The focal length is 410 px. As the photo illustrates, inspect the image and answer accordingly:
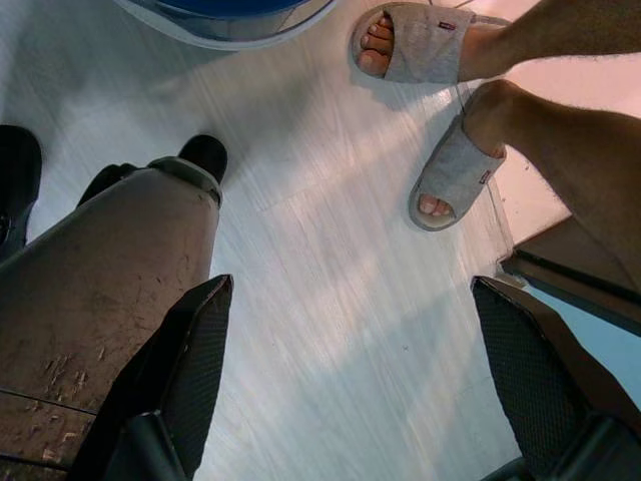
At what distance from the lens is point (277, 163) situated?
59.7 cm

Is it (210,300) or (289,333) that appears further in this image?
(289,333)

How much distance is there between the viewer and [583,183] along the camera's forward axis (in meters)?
0.384

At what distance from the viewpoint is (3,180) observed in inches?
19.05

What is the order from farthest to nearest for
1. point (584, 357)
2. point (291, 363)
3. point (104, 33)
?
1. point (291, 363)
2. point (104, 33)
3. point (584, 357)

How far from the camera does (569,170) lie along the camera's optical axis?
0.403 meters

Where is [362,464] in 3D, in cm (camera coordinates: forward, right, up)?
(76.4, 7.7, -44.2)

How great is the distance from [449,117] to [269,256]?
35.3 cm

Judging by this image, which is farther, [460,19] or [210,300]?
[460,19]

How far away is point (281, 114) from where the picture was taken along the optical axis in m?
0.582

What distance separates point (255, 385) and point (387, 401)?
0.805 ft

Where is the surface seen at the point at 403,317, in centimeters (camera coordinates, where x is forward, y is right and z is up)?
(69.5, 14.0, -14.5)

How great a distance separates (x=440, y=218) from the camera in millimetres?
650

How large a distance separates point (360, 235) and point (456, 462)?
534mm

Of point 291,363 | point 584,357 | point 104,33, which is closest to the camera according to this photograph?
point 584,357

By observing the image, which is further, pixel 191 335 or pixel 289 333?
pixel 289 333

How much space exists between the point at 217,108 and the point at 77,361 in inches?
20.30

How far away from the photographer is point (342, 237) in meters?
0.636

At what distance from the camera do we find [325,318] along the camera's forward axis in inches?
26.40

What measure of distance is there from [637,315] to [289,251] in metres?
0.469

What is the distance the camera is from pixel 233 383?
66.8cm

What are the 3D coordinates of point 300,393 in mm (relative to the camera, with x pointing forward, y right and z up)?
(693, -36, -276)

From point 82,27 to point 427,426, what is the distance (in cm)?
85.3
